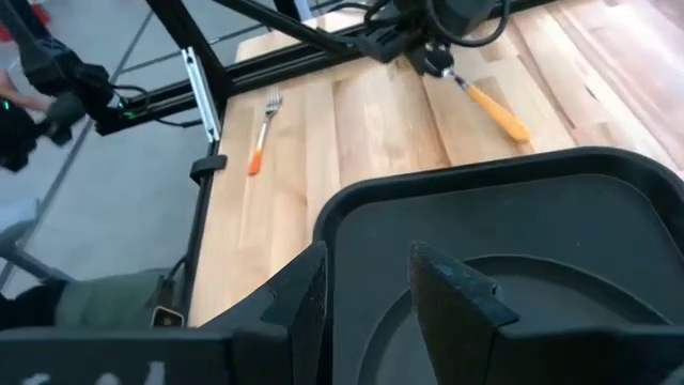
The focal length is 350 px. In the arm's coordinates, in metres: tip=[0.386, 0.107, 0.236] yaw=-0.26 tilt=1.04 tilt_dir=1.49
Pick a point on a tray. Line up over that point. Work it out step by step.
Tray: pixel (575, 209)
Going straight down, the gripper lands at: (433, 382)
Offset right in the picture ≈ 0.163 m
Offset up in the picture ≈ 0.147 m
Picture right, in the arm's axes = (cos(yaw), sin(yaw)) = (cos(-0.26), sin(-0.26)) = (0.966, -0.257)
Picture up, in the arm's axes = (-sin(yaw), cos(yaw)) = (0.257, 0.966)
Move = offset right · picture right + offset up · picture up = 0.163 · (0.966, -0.257) + 0.147 · (0.257, 0.966) = (0.195, 0.100) m
Goal = tip + move = (0.386, 0.107) + (0.195, 0.100) = (0.581, 0.207) m
Distance to move = √(0.195² + 0.100²) = 0.219 m
Lined up already (within 0.02 m)? 0.219 ≥ 0.02, so no
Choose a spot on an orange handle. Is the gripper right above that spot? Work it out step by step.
Orange handle: pixel (507, 119)
Going straight down, the gripper lands at: (433, 382)
Offset right in the picture ≈ 0.133 m
Offset up in the picture ≈ 0.279 m
Picture right, in the arm's axes = (cos(yaw), sin(yaw)) = (cos(-0.26), sin(-0.26)) = (0.966, -0.257)
Picture up, in the arm's axes = (-sin(yaw), cos(yaw)) = (0.257, 0.966)
Move = offset right · picture right + offset up · picture up = 0.133 · (0.966, -0.257) + 0.279 · (0.257, 0.966) = (0.200, 0.235) m
Goal = tip + move = (0.386, 0.107) + (0.200, 0.235) = (0.586, 0.342) m
Distance to move = √(0.200² + 0.235²) = 0.309 m
Lined up (within 0.02 m)? 0.309 ≥ 0.02, so no
